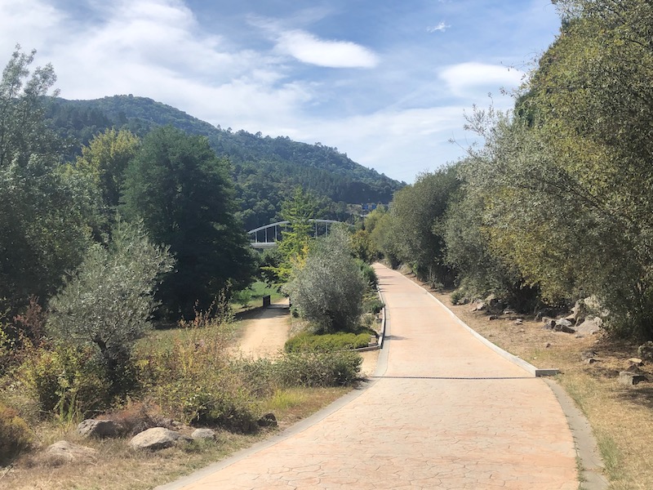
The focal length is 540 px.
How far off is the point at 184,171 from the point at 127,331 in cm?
2650

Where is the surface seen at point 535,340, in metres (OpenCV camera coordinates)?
(6.46, 2.93, 16.52)

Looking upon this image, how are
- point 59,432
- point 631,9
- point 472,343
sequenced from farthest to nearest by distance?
point 472,343, point 631,9, point 59,432

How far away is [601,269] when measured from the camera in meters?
10.2

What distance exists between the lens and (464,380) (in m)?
11.8

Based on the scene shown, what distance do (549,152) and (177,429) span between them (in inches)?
326

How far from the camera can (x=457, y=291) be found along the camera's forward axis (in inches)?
1176

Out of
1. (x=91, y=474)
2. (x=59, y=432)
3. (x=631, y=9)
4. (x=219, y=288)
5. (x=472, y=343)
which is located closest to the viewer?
(x=91, y=474)

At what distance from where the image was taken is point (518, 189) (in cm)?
996

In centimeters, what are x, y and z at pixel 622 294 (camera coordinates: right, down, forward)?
(671, 112, 1215)

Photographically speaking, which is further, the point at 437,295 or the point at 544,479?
the point at 437,295

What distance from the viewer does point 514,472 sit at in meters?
5.69

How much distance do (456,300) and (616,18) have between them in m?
21.6

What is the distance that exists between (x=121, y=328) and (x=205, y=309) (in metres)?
25.9

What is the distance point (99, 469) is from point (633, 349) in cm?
1303

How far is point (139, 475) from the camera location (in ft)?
17.5

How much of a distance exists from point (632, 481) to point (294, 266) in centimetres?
1803

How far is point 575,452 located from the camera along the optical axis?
6.55 metres

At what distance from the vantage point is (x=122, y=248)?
1129 cm

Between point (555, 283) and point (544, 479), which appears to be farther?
point (555, 283)

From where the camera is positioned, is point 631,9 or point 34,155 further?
point 34,155

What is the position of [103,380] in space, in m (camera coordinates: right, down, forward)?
(-3.38, 2.06, 8.12)

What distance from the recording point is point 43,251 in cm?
1844
